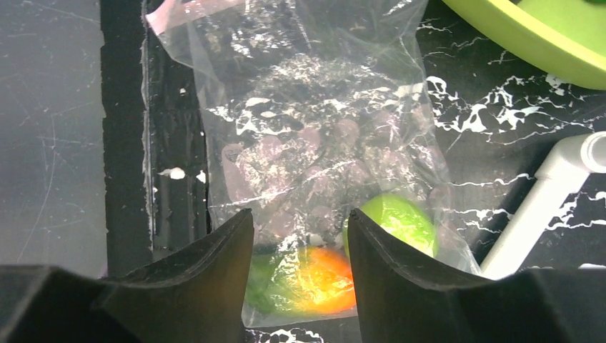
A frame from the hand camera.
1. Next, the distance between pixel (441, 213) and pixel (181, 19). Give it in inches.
roughly 11.8 in
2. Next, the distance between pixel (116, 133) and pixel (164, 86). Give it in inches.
roughly 3.0 in
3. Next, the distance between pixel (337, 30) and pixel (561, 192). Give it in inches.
roughly 10.1 in
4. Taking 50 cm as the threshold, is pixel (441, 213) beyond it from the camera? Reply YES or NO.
NO
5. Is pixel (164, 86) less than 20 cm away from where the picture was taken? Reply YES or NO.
NO
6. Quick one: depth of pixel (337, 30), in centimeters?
roughly 31.7 cm
